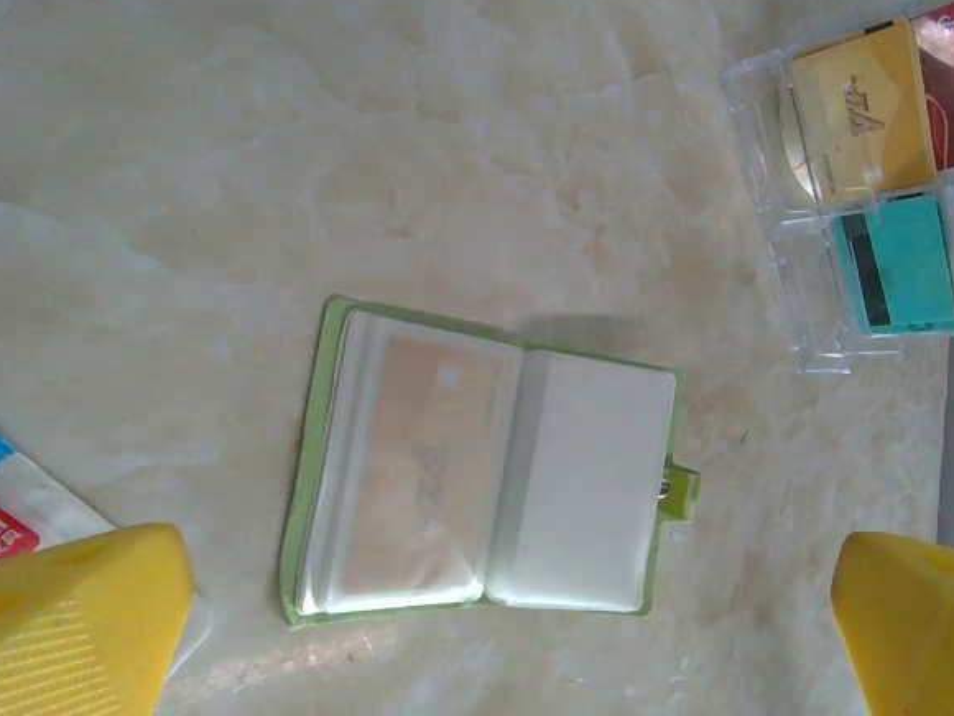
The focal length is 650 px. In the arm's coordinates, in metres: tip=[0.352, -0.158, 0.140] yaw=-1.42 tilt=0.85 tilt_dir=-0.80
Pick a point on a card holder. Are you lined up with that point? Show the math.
Card holder: pixel (484, 478)
Where the gripper would land if lowered vertically: (217, 441)
Gap right in the image ≈ 0.097 m
Gap up in the image ≈ -0.024 m
Image right, in the arm's axes = (cos(yaw), sin(yaw)) = (cos(-1.42), sin(-1.42)) = (0.150, -0.989)
Image up, in the arm's axes = (-sin(yaw), cos(yaw)) = (0.989, 0.150)
Move = gap right × image right + gap up × image up = 0.097 × (0.150, -0.989) + (-0.024) × (0.989, 0.150) = (-0.009, -0.100) m
Goal = tip + move = (0.352, -0.158) + (-0.009, -0.100) = (0.343, -0.258) m
Distance to move = √((-0.009)² + (-0.100)²) = 0.100 m
Lined up (within 0.02 m)? 0.100 ≥ 0.02, so no
